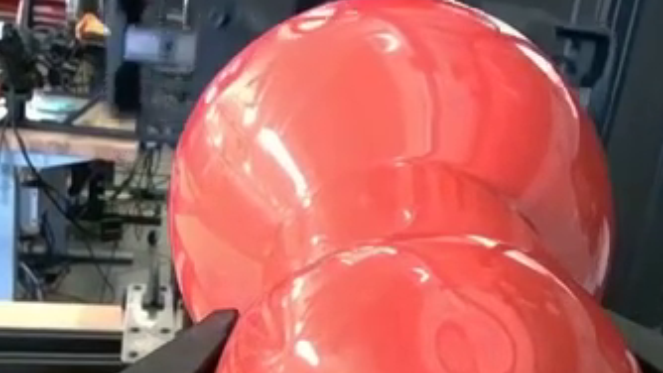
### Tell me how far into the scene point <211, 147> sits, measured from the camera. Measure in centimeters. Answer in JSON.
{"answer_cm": 11.5}

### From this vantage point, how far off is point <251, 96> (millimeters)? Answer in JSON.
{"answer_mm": 113}

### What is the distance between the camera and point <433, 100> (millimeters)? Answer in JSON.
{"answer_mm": 106}

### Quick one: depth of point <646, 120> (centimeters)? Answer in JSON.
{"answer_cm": 258.9}

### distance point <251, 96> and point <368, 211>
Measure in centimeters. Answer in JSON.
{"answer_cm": 3.3}

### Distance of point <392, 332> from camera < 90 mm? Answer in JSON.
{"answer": true}

